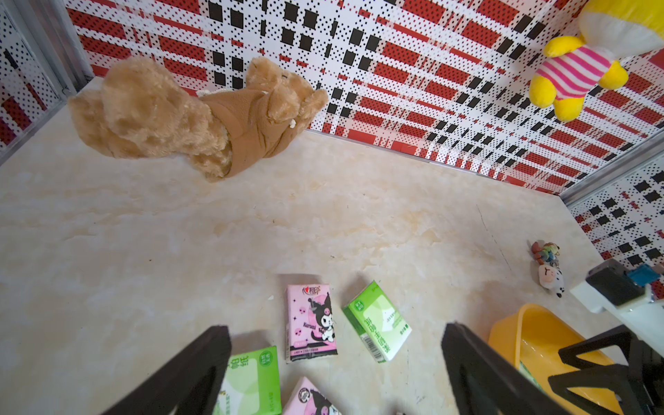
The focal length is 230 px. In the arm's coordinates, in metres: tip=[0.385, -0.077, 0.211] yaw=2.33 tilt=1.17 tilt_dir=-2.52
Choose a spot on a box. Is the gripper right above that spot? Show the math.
Box: pixel (303, 401)
Going straight down, the gripper lands at: (277, 376)
Gap right in the image: about 0.027 m
Gap up in the image: about -0.018 m
Image right, in the arm's axes = (cos(yaw), sin(yaw)) = (cos(2.33), sin(2.33)) = (-0.688, 0.725)
Image up, in the arm's axes = (-sin(yaw), cos(yaw)) = (-0.725, -0.688)
Move = gap right * image right + gap up * image up = 0.027 * (-0.688, 0.725) + (-0.018) * (-0.725, -0.688) = (-0.006, 0.032) m
Goal = tip + move = (0.385, -0.077) + (-0.006, 0.032) = (0.379, -0.045) m
Distance to move = sqrt((-0.006)^2 + 0.032^2) = 0.033 m
Lined up (within 0.02 m)? 0.033 >= 0.02, so no
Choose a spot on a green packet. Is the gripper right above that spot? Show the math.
Green packet: pixel (384, 330)
Going straight down, the gripper lands at: (277, 376)
Gap right in the image: about 0.119 m
Gap up in the image: about 0.044 m
Image right, in the arm's axes = (cos(yaw), sin(yaw)) = (cos(2.33), sin(2.33)) = (-0.688, 0.725)
Image up, in the arm's axes = (-sin(yaw), cos(yaw)) = (-0.725, -0.688)
Move = gap right * image right + gap up * image up = 0.119 * (-0.688, 0.725) + 0.044 * (-0.725, -0.688) = (-0.114, 0.056) m
Goal = tip + move = (0.385, -0.077) + (-0.114, 0.056) = (0.271, -0.021) m
Distance to move = sqrt((-0.114)^2 + 0.056^2) = 0.127 m
Lined up (within 0.02 m)? 0.127 >= 0.02, so no
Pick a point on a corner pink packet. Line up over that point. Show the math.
Corner pink packet: pixel (310, 326)
Going straight down, the gripper lands at: (277, 376)
Gap right in the image: about 0.029 m
Gap up in the image: about 0.043 m
Image right, in the arm's axes = (cos(yaw), sin(yaw)) = (cos(2.33), sin(2.33)) = (-0.688, 0.725)
Image up, in the arm's axes = (-sin(yaw), cos(yaw)) = (-0.725, -0.688)
Move = gap right * image right + gap up * image up = 0.029 * (-0.688, 0.725) + 0.043 * (-0.725, -0.688) = (-0.051, -0.009) m
Goal = tip + move = (0.385, -0.077) + (-0.051, -0.009) = (0.334, -0.086) m
Distance to move = sqrt((-0.051)^2 + (-0.009)^2) = 0.052 m
Lined up before the move (within 0.02 m)? 0.052 >= 0.02, so no
